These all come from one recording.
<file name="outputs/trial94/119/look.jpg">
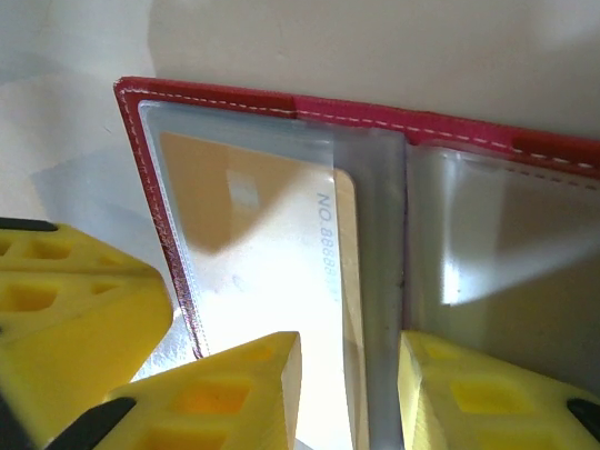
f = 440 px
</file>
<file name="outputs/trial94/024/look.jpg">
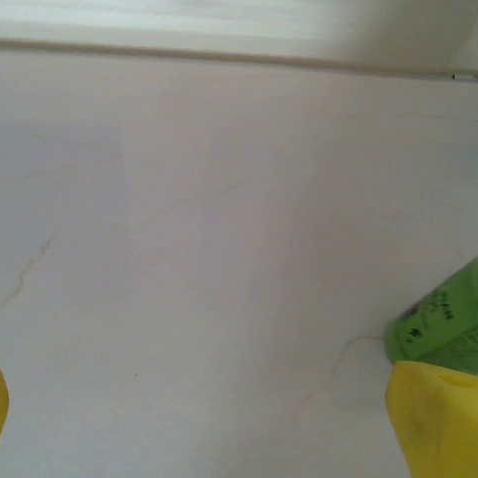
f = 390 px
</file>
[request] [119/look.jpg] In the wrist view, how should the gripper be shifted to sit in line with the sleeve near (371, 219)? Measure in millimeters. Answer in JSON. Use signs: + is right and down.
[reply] {"right_mm": 3, "down_mm": -34}
